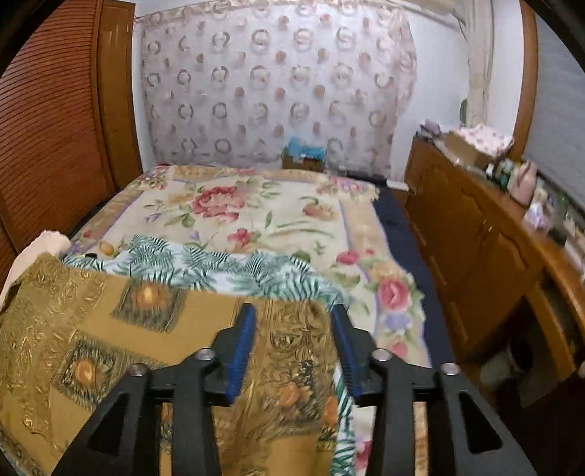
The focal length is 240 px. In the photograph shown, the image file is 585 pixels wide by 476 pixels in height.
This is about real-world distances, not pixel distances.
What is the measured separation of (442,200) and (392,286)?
3.291 ft

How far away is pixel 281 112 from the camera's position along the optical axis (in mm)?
1642

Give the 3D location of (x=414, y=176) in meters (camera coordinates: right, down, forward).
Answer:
(0.954, -0.489, 1.636)

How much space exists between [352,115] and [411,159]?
23.62 inches

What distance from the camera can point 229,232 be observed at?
74.1 centimetres

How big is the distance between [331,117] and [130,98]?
5.440 ft

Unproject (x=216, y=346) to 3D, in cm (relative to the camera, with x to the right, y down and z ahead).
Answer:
(-3.0, 4.2, 8.2)

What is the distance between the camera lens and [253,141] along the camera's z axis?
5.829 feet

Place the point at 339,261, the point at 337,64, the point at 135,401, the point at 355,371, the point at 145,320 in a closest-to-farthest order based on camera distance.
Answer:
the point at 135,401, the point at 355,371, the point at 145,320, the point at 339,261, the point at 337,64

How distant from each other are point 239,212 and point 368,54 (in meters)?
1.55

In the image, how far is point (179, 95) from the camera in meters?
1.52

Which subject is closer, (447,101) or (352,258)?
(352,258)

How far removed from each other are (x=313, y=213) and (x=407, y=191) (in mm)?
1237

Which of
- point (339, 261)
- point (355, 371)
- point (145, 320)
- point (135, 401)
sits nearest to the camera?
point (135, 401)

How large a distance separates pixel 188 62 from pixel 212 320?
79.88 inches

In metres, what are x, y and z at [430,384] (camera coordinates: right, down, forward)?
(0.048, 0.050, 0.060)

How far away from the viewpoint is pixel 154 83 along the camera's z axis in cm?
142.5

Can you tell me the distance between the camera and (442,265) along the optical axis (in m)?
1.21

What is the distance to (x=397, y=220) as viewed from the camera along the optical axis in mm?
906

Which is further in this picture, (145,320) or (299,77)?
(299,77)

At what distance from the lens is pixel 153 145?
177.2 cm

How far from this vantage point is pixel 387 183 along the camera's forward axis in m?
1.77

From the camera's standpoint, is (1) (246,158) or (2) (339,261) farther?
(1) (246,158)
